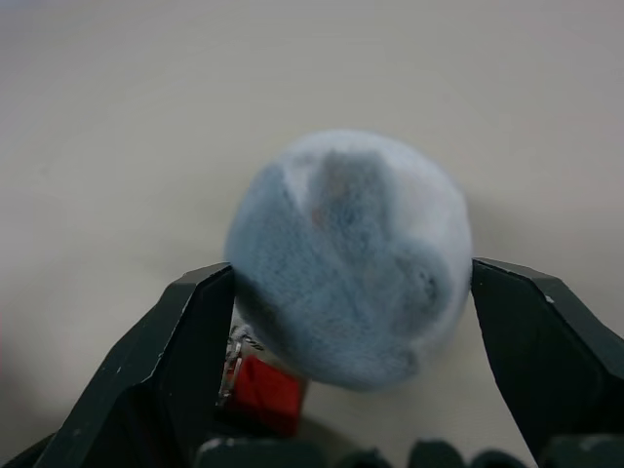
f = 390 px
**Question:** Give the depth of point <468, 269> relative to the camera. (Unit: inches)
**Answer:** Around 3.6 in

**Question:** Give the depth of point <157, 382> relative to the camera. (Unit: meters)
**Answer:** Around 0.059 m

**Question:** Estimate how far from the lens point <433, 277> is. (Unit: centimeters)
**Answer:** Around 8.0 cm

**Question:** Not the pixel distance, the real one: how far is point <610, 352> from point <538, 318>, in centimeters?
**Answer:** Around 1.2 cm

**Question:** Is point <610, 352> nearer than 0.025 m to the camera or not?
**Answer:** No

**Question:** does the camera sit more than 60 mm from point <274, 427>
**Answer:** Yes

